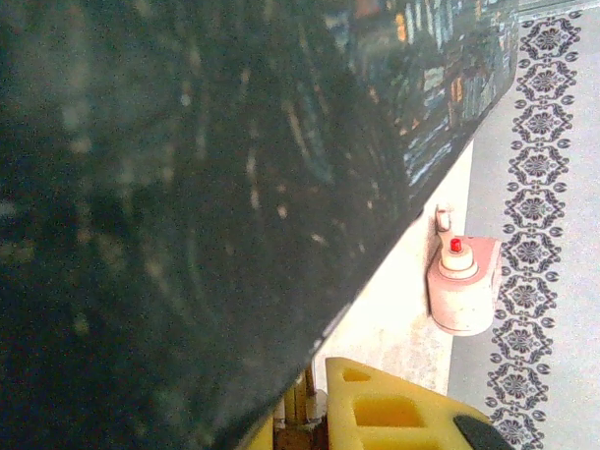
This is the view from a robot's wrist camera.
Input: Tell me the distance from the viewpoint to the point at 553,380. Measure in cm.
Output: about 48.4 centimeters
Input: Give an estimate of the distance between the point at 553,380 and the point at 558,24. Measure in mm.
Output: about 483 millimeters
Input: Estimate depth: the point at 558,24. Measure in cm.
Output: about 53.8 centimeters
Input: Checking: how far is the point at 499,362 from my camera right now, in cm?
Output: about 51.9 centimeters
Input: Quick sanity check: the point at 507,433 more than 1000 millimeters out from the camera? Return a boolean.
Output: false
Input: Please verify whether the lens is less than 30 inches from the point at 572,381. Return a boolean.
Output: true
